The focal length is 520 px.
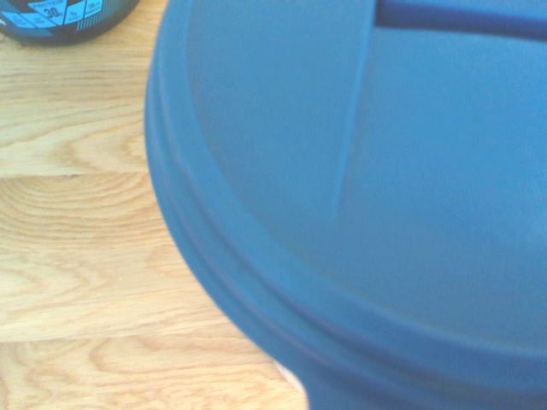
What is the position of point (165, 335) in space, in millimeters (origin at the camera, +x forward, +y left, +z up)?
(284, 59, -74)

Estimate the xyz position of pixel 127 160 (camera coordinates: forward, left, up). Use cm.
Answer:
(32.6, 9.2, 2.5)

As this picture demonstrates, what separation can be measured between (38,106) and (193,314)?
176 mm

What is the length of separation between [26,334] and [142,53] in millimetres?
194

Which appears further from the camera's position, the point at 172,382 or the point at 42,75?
the point at 42,75

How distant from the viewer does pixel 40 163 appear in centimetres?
32.7

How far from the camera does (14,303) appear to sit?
29.3cm

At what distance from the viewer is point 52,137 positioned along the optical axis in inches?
13.14

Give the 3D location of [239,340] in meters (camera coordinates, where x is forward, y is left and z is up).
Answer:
(0.280, 0.019, -0.076)

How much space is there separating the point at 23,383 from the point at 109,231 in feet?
0.301

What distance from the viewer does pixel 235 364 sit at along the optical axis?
0.908 ft

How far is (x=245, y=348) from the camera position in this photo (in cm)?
27.9

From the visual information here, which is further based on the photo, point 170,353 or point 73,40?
point 73,40

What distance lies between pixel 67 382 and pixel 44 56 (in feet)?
0.714

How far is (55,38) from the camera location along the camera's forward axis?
1.146 feet

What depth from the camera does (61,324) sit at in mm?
288

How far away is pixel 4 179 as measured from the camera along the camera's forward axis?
0.323m

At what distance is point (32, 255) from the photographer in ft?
0.996

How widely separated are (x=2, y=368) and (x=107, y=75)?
0.192 m

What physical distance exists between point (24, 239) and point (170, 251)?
87 millimetres
